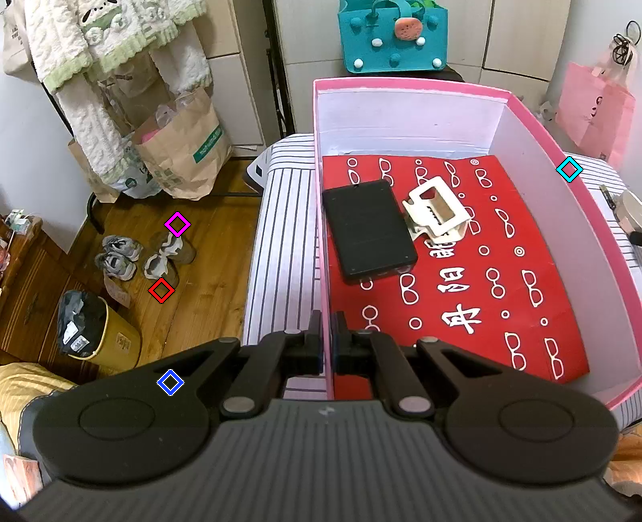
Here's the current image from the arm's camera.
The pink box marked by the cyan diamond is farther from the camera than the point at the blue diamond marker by 4.6 inches.
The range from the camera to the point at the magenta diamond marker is 47.4 inches.
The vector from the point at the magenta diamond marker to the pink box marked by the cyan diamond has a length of 52.4 inches.
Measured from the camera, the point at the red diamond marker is 40.5 inches away.
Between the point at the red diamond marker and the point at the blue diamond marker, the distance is 45.0 inches.
